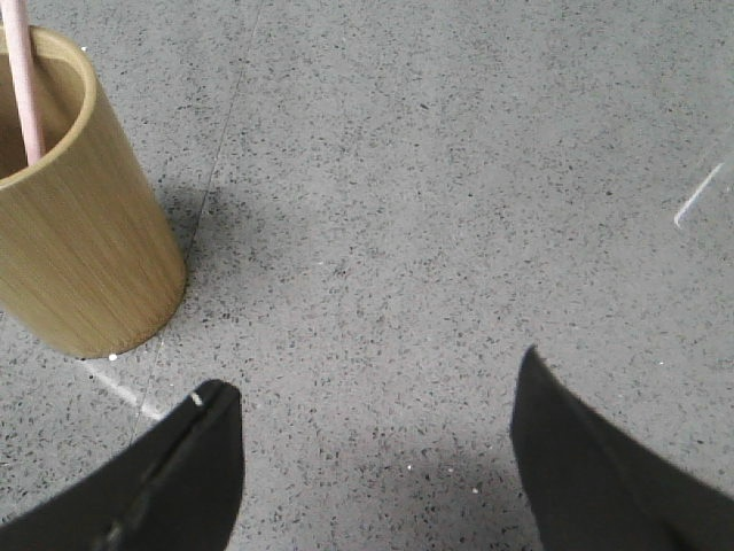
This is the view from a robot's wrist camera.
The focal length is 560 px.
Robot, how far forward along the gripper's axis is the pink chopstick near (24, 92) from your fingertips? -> Close to 0.121 meters.
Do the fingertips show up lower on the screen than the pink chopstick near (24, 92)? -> Yes.
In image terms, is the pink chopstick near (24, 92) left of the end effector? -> Yes
